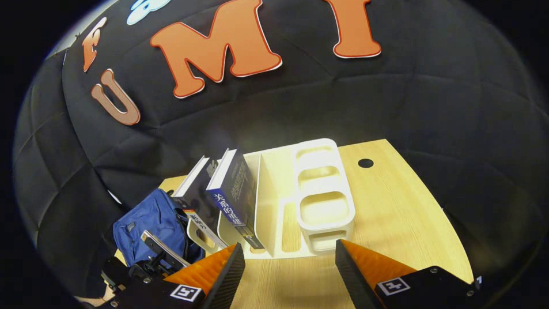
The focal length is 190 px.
Check if the spot at (288, 68) is closer to camera than the spot at (424, 146).
Answer:
yes
How far is the spot at (186, 187) from me, looking through this camera?
Answer:
329 millimeters
How far back from the lens is the spot at (342, 226)?
Answer:
272 millimeters
Quick one: depth of the spot at (186, 236)?
Answer:
435 millimeters
I'm wondering how far the spot at (342, 226) is from the spot at (160, 152).
Answer:
808 millimeters
how far is the spot at (424, 146) from the spot at (393, 138) in real life
Answer:
157 millimeters
